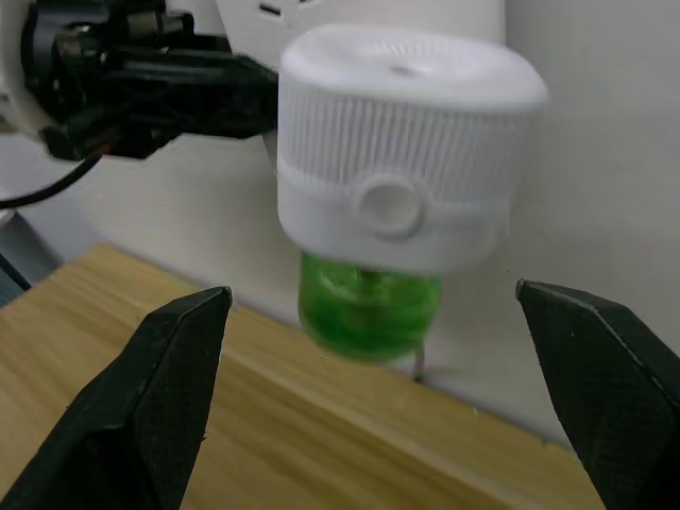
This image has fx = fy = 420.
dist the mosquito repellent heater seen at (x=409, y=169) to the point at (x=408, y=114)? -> Approximately 1.0 cm.
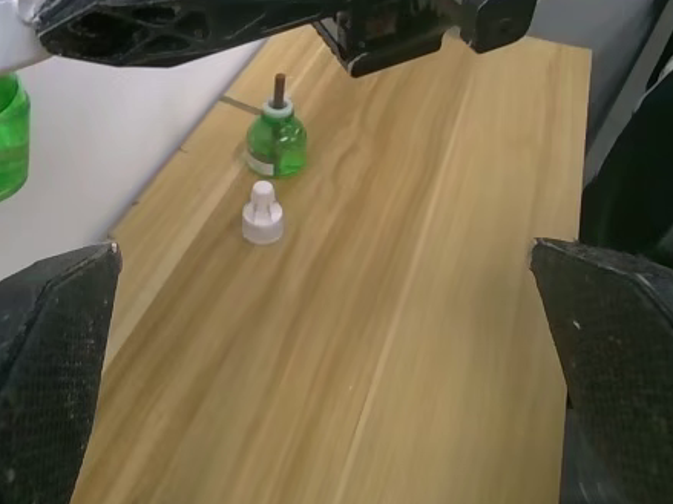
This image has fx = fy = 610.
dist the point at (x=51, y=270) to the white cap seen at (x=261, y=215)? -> Approximately 30.3 cm.
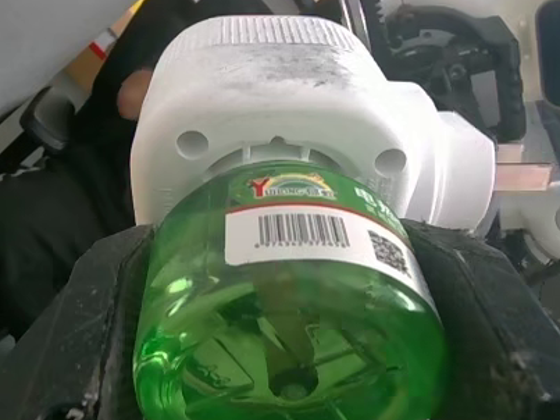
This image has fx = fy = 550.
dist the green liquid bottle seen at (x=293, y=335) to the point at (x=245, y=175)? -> Approximately 2.6 cm.
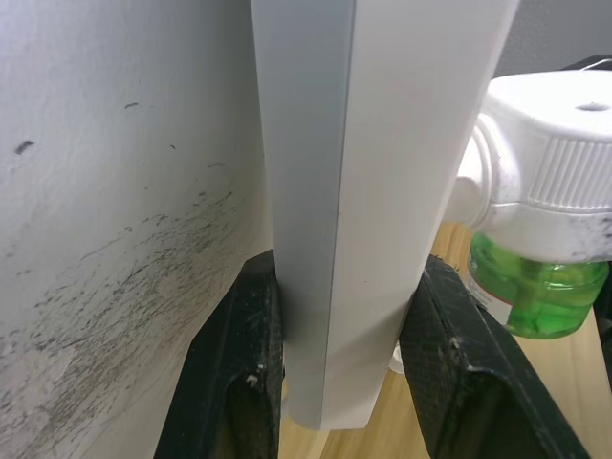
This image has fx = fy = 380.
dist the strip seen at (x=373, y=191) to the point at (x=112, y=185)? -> Approximately 4.6 cm.
